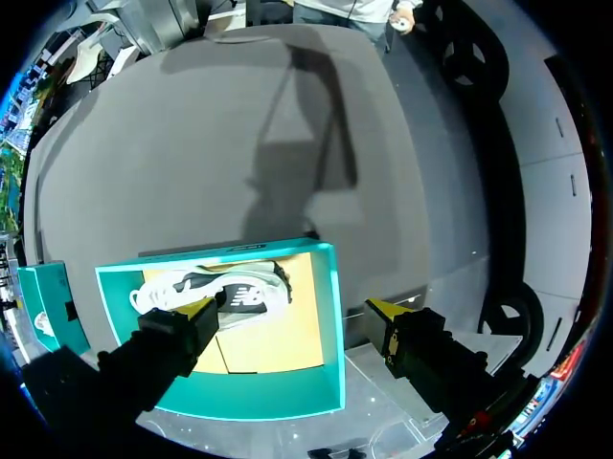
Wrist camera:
### Checking: how far is the spot at pixel [293, 70] from the spot at pixel [352, 295] (cm)? Round it. Use a full sentence.
From the spot at pixel [293, 70] to the spot at pixel [352, 295] it is 52 centimeters.

### Q: distance between the spot at pixel [228, 390] and the spot at pixel [254, 267] (cm)? Round it. Use a full sentence.
The spot at pixel [228, 390] and the spot at pixel [254, 267] sit about 27 centimeters from each other.

### Camera-to-spot at pixel [352, 295] range (cm)? Round it. Use a full sentence.
Looking through the camera, the spot at pixel [352, 295] is about 38 centimeters away.

### Given 30 centimeters, is the spot at pixel [293, 70] nearer the camera than that? Reply YES or NO.
NO

### What depth would a depth sensor at the camera report for the spot at pixel [212, 261] (cm)? Round it. Use a full sentence.
In camera coordinates, the spot at pixel [212, 261] has a depth of 22 centimeters.

### How far away does the spot at pixel [344, 222] sit from the point where this was shot (cm)? Round it. Use a full sentence.
The distance between the lens and the spot at pixel [344, 222] is 38 centimeters.

### How far off is the spot at pixel [228, 390] from whoever took this picture (cm)? Round it. Use a full sentence.
The camera's distance to the spot at pixel [228, 390] comes out to 29 centimeters.

